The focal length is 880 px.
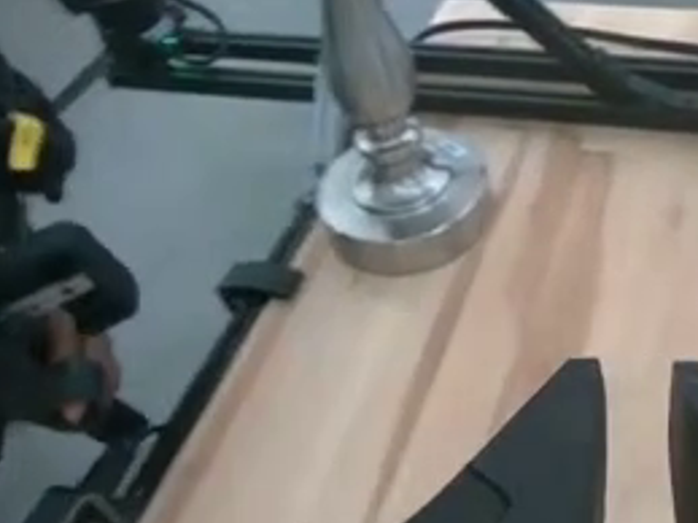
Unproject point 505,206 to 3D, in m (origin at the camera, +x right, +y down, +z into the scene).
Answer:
(0.120, -0.042, 0.664)

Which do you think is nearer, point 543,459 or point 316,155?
point 543,459

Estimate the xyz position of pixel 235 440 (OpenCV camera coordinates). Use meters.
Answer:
(-0.067, 0.112, 0.582)

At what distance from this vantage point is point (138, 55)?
87.7 cm

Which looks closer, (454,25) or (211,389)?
(211,389)

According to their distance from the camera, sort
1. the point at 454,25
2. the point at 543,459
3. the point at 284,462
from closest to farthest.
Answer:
the point at 543,459 < the point at 284,462 < the point at 454,25

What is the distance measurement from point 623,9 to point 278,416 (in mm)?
507

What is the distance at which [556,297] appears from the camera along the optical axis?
0.591m

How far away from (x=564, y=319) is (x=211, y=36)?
495 mm

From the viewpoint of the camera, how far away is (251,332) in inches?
25.23

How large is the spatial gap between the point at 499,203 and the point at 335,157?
0.459 ft

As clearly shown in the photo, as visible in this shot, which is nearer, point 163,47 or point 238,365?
point 238,365

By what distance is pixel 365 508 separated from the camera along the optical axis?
1.714ft

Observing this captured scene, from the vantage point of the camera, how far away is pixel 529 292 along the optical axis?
0.601 metres

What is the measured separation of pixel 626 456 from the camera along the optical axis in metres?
0.495

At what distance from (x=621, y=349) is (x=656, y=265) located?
0.077 meters

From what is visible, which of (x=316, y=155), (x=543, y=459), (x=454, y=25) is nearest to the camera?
(x=543, y=459)

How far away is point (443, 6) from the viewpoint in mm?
856

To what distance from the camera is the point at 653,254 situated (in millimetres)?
594

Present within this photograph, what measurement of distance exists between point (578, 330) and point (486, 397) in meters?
0.077

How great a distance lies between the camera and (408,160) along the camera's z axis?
0.627 meters

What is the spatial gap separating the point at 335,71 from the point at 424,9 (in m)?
0.325

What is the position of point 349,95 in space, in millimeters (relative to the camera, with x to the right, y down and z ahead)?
(2, -109, 586)
